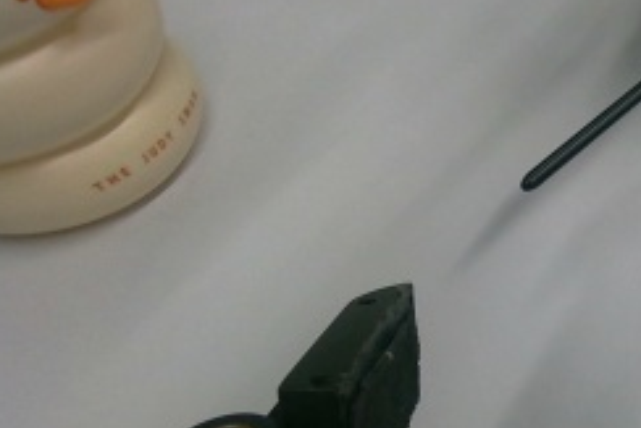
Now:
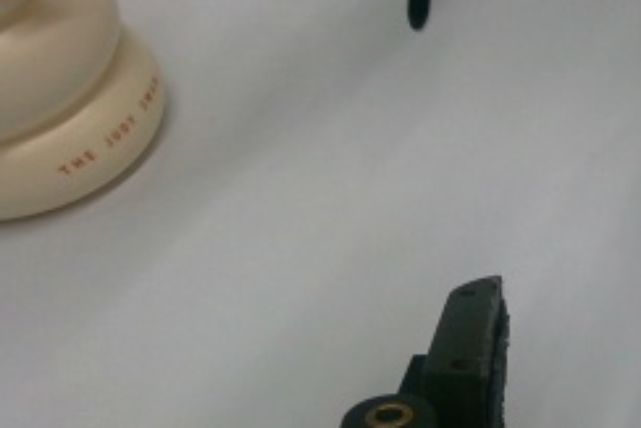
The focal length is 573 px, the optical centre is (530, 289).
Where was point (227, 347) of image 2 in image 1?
[259, 381]
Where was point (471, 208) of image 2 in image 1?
[515, 242]
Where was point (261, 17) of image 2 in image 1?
[302, 29]
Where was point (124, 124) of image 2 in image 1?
[162, 140]
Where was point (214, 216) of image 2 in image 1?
[248, 238]
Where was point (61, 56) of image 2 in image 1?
[105, 70]
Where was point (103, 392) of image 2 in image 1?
[129, 424]
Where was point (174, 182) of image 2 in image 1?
[208, 200]
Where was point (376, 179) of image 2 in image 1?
[418, 207]
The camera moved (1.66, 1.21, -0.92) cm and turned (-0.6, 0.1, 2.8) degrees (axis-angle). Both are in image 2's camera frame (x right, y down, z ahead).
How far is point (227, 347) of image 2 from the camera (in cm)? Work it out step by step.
Match in image 1: (259, 381)
Lens distortion: small
Corrected for the turn = (259, 381) rotated by (0.6, -0.1, -2.8) degrees = (263, 388)
Parallax in y = 388 - 347 = 41 px
Pixels from centre = 388 - 289 = 99 px
Depth = (focal length * move down - pixels from centre * move ahead) / parallax = (573 * 1.21 - 99 * (-0.92)) / 41 = (693.33 - (-91.08)) / 41 = 784.41 / 41 = 19.1 cm
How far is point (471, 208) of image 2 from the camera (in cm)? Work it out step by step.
Match in image 1: (515, 242)
Lens distortion: small
Corrected for the turn = (515, 242) rotated by (0.6, -0.1, -2.8) degrees = (512, 237)
Parallax in x = 512 - 471 = 41 px
Pixels from centre = 512 - 530 = -18 px
Depth = (focal length * move right - pixels from centre * move ahead) / parallax = (573 * 1.66 - (-18) * (-0.92)) / 41 = (951.18 - 16.56) / 41 = 934.62 / 41 = 22.8 cm
